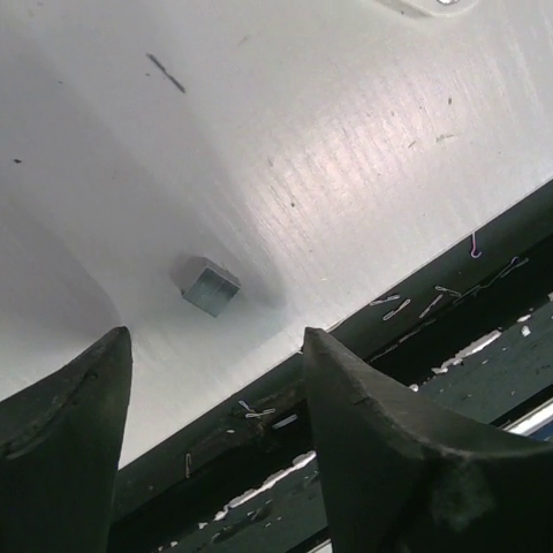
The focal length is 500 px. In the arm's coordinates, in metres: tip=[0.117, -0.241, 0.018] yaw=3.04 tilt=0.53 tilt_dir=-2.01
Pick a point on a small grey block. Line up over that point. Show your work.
Small grey block: pixel (211, 290)
Where the gripper would land: (211, 323)
Error right in the image ≈ -0.001 m
Error up in the image ≈ 0.014 m
Image right, in the arm's axes = (cos(yaw), sin(yaw)) = (cos(3.04), sin(3.04)) = (-0.995, 0.101)
Image up, in the arm's axes = (-sin(yaw), cos(yaw)) = (-0.101, -0.995)
Move = error right × image right + error up × image up = -0.001 × (-0.995, 0.101) + 0.014 × (-0.101, -0.995) = (0.000, -0.014) m
New position = tip + move = (0.117, -0.241) + (0.000, -0.014) = (0.117, -0.255) m
Distance to move = √(0.000² + (-0.014)²) = 0.014 m
Lined up to begin with (within 0.02 m)? 0.014 < 0.02, so yes
